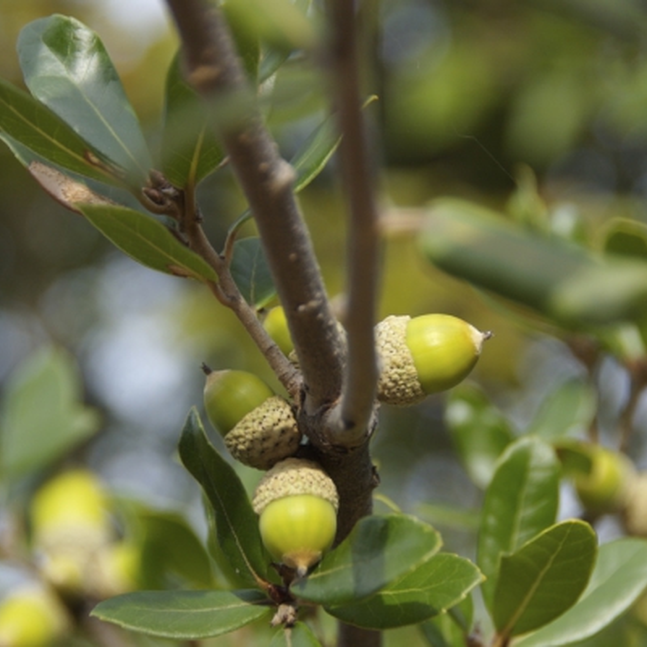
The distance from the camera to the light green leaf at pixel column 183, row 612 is 0.247 m.
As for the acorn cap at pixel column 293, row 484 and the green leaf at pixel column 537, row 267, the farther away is the acorn cap.
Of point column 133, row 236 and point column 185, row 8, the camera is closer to point column 185, row 8.
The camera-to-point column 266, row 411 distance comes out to 0.255 m.
